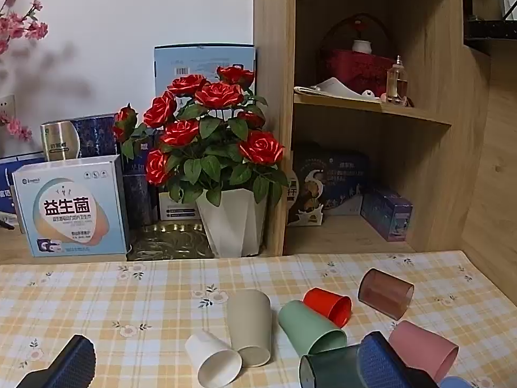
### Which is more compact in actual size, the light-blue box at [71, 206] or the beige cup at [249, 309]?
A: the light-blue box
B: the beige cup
B

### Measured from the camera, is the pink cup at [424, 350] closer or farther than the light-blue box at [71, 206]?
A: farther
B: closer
B

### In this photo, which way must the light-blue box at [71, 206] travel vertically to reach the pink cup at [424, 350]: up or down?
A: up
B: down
B

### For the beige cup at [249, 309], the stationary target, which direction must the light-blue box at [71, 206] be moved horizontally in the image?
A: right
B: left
A

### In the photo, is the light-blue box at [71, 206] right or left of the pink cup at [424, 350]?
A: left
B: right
A

